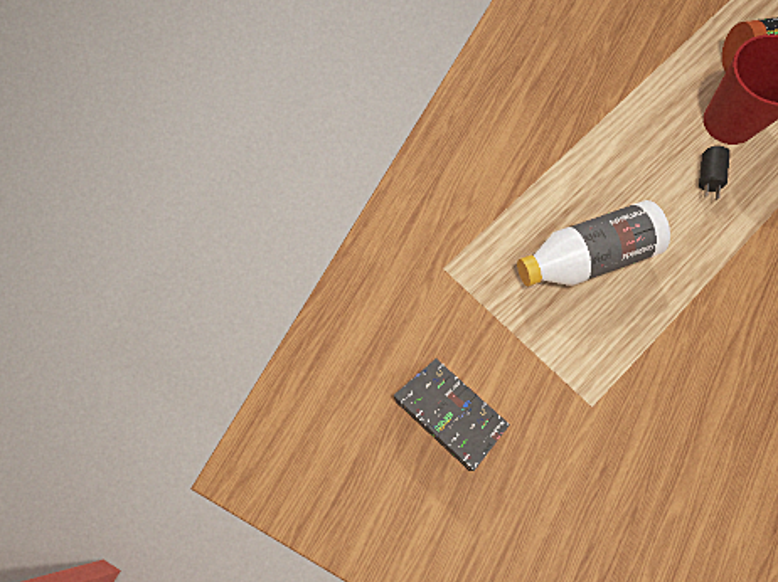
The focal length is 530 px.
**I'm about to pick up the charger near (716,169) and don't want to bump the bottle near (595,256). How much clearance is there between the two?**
approx. 8.2 centimetres

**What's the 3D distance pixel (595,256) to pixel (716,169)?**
approx. 19.2 centimetres

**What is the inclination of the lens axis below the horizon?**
approx. 70 deg

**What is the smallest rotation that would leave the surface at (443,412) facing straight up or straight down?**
approx. 36 deg

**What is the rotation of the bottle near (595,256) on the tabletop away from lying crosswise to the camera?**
approx. 20 deg

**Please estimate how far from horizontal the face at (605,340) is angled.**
approx. 0 deg

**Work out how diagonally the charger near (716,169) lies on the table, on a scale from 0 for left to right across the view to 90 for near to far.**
approx. 76 deg

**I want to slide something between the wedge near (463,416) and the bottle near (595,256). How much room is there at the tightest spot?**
approx. 11.9 centimetres

